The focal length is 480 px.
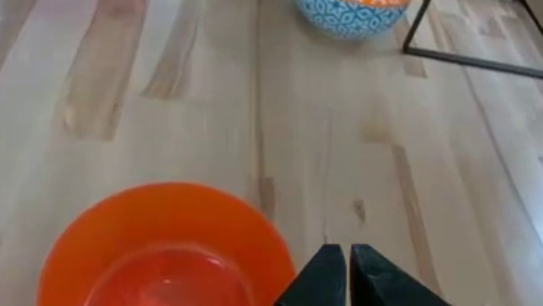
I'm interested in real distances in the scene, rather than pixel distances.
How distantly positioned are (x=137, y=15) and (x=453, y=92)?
0.293 metres

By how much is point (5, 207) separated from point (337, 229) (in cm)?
19.9

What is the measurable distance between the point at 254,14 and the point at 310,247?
0.262 meters

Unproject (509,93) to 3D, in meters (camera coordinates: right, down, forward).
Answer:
(0.236, -0.059, 0.466)

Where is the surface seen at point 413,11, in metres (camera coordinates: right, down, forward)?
(0.160, -0.158, 0.542)

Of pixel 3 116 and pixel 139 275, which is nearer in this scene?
pixel 139 275

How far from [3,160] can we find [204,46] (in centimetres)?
18.5

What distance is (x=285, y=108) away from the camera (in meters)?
0.390

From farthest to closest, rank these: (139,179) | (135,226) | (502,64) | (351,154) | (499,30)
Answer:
(499,30) → (502,64) → (351,154) → (139,179) → (135,226)

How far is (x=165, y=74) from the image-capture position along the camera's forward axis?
392mm

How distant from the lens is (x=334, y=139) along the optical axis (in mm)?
375

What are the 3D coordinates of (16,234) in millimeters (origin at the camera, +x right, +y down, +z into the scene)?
(-142, 46, 277)

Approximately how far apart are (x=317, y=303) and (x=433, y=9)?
54.5cm

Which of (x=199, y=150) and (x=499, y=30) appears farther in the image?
(x=499, y=30)

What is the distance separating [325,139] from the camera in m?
0.373

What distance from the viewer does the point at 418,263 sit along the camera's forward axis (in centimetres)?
30.7

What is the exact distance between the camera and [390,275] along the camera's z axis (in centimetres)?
8.5

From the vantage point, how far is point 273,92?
0.400m

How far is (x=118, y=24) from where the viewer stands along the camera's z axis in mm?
425

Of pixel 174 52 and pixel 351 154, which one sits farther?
pixel 174 52

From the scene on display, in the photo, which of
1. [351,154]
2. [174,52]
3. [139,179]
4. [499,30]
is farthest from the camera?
[499,30]

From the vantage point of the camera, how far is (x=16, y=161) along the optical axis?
0.311m
